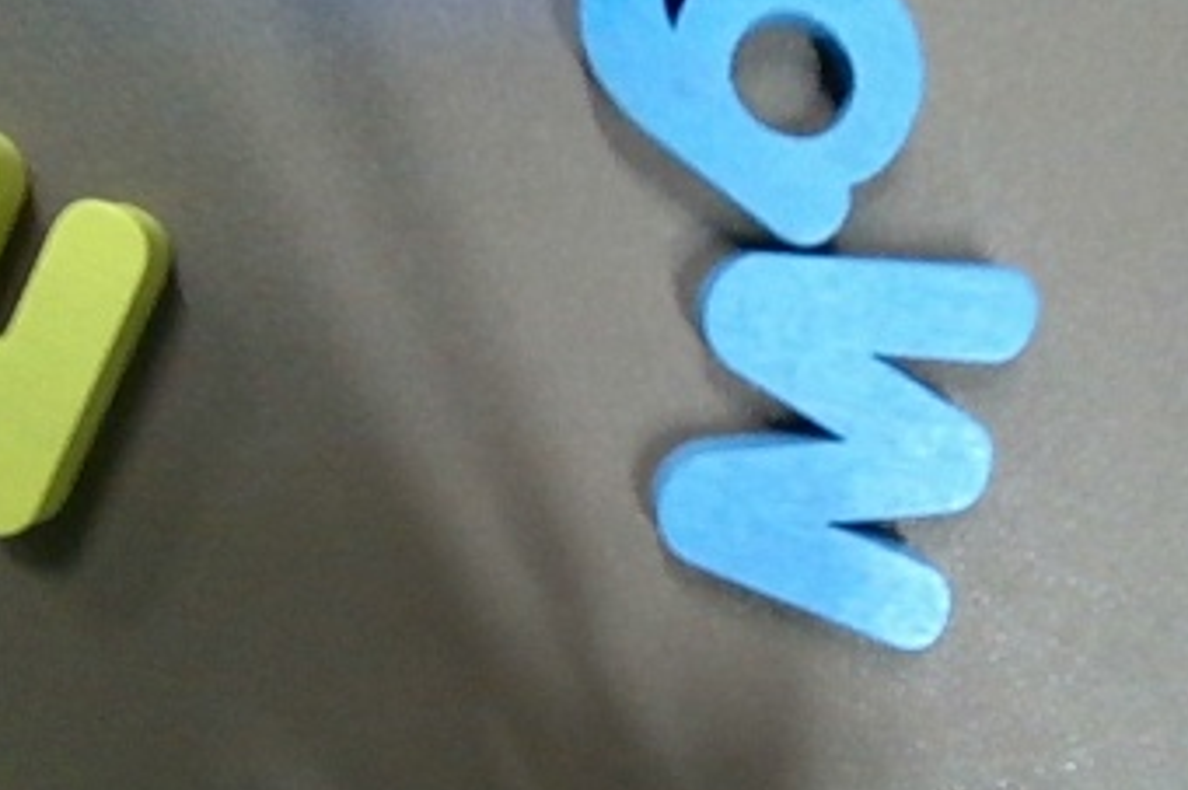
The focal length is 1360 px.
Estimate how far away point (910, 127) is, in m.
0.12
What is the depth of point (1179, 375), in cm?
13.8
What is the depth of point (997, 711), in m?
0.15
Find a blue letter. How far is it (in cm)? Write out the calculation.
Position in the image: (766, 512)
Opposite edges: (782, 602), (883, 260)
Size in the image = sqrt((883 - 782)**2 + (602 - 260)**2) = 357 px
Physical size ~ 3.4 cm
Depth = focal length * physical size / size in the image = 1360 * 3.4 / 357 = 13.0 cm
